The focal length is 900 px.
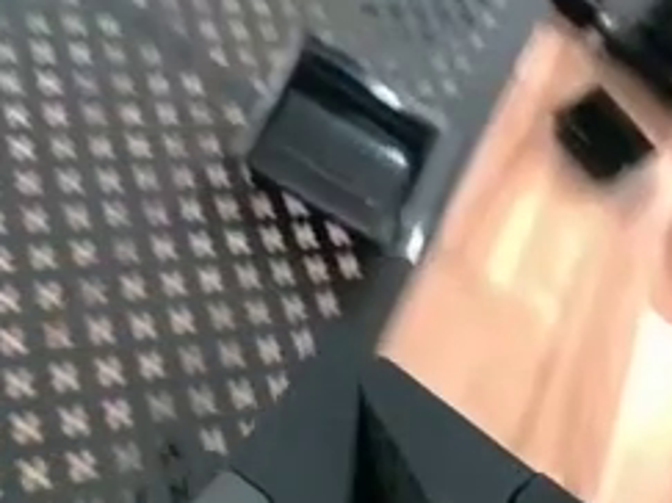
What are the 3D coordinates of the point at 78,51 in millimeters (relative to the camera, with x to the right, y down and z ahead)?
(-78, -60, 265)

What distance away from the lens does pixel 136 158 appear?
25.6 cm

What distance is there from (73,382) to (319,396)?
14.0 cm

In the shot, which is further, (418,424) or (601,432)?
(601,432)

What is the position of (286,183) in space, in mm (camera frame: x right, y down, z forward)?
(-15, -20, 270)

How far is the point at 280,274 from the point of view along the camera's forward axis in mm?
259

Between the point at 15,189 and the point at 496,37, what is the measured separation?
0.668ft

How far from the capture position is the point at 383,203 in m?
0.285

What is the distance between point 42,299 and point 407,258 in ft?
0.373

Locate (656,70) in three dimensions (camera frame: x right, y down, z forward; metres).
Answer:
(0.235, -0.133, 0.672)

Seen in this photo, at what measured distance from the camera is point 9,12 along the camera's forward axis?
261 millimetres

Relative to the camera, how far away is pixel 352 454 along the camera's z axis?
0.079m

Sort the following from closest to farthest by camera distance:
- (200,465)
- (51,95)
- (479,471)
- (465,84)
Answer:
(479,471), (200,465), (51,95), (465,84)

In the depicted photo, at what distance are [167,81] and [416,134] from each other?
0.082 metres

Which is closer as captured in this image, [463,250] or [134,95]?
[134,95]

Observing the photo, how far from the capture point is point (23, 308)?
220 millimetres

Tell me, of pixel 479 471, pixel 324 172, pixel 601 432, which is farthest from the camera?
pixel 601 432

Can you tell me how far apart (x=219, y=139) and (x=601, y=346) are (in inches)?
12.82

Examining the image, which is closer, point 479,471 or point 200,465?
point 479,471

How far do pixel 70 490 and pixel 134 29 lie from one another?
0.146 metres

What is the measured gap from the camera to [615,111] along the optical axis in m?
0.616

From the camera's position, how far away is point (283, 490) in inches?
2.74

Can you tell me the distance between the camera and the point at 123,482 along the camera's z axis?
0.211 m
